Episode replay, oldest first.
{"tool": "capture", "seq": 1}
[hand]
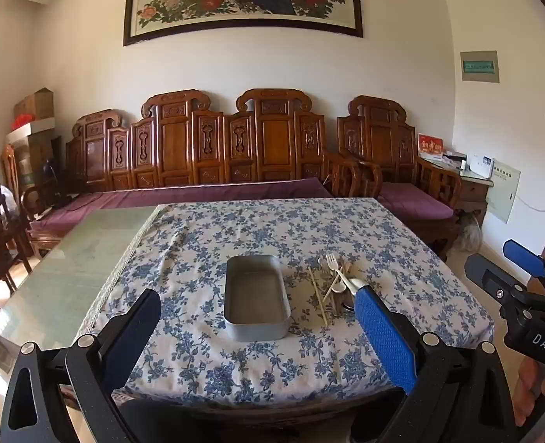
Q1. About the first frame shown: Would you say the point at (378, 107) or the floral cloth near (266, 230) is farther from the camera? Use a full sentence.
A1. Between the point at (378, 107) and the floral cloth near (266, 230), the one lying at greater depth is the point at (378, 107).

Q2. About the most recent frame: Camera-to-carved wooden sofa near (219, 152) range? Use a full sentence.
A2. The distance between the lens and the carved wooden sofa near (219, 152) is 1567 mm.

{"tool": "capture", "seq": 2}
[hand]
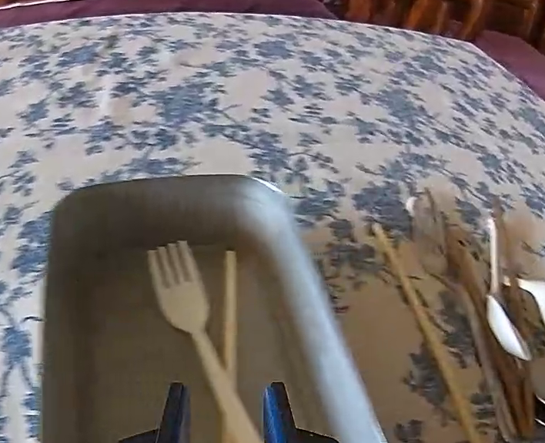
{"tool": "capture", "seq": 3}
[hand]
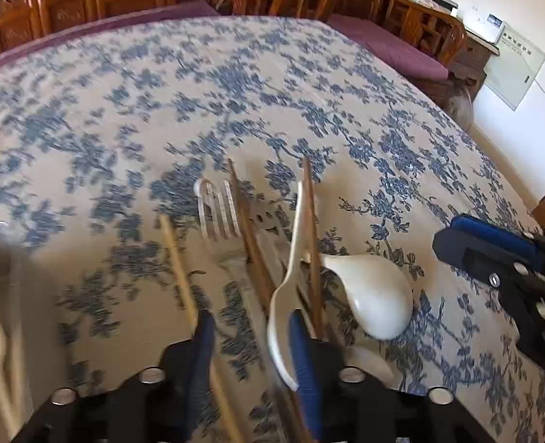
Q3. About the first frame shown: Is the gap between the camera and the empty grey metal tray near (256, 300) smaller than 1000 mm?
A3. Yes.

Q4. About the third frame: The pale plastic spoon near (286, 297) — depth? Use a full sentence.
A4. The photo places the pale plastic spoon near (286, 297) at a depth of 164 mm.

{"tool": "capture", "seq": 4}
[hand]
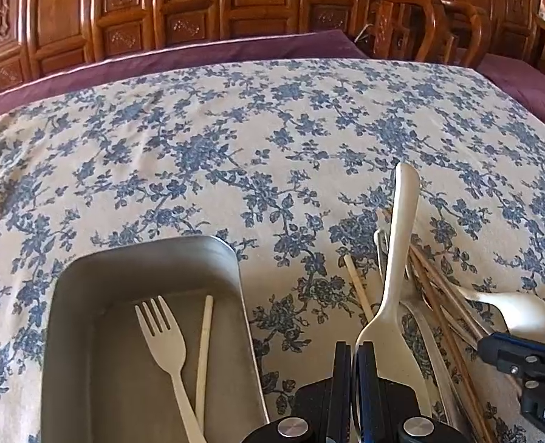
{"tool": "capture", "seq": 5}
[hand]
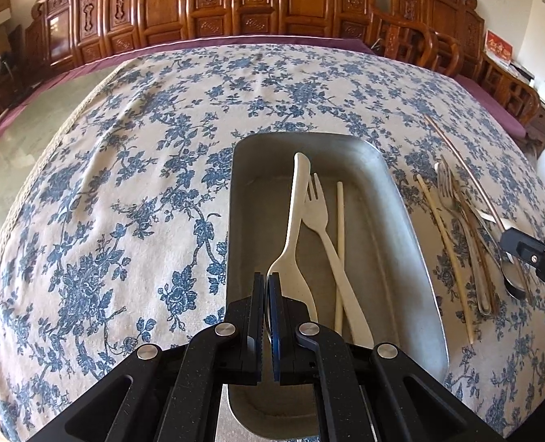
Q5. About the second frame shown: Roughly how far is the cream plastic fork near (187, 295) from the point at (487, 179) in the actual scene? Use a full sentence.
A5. The cream plastic fork near (187, 295) and the point at (487, 179) sit about 310 mm from each other.

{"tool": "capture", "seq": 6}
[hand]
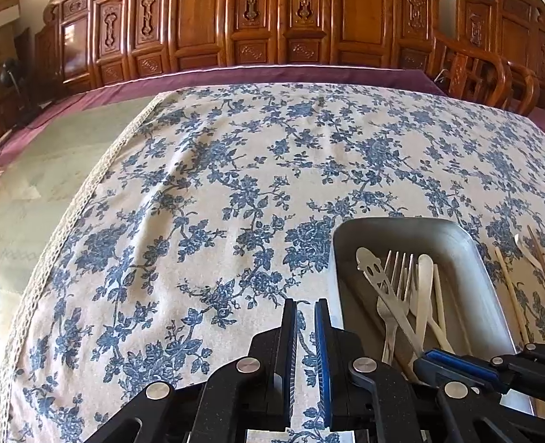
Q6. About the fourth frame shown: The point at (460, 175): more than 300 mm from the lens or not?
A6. Yes.

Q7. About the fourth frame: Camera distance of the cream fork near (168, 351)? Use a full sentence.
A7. Seen from the camera, the cream fork near (168, 351) lies at a depth of 225 mm.

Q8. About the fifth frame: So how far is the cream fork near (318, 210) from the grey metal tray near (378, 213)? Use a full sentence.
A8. From the cream fork near (318, 210) to the grey metal tray near (378, 213) it is 53 mm.

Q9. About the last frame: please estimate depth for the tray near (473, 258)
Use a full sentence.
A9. The photo places the tray near (473, 258) at a depth of 197 mm.

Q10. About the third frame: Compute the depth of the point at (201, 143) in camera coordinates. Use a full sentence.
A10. The z-distance from the camera to the point at (201, 143) is 251 mm.

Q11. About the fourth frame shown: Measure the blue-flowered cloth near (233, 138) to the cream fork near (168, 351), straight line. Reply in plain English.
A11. Straight-line distance, the blue-flowered cloth near (233, 138) to the cream fork near (168, 351): 268 mm.

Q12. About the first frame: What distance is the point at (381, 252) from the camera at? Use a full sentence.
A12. Relative to the camera, the point at (381, 252) sits at a depth of 677 mm.

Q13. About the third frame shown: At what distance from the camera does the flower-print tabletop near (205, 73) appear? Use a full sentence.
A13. From where the picture was taken, the flower-print tabletop near (205, 73) is about 333 mm away.

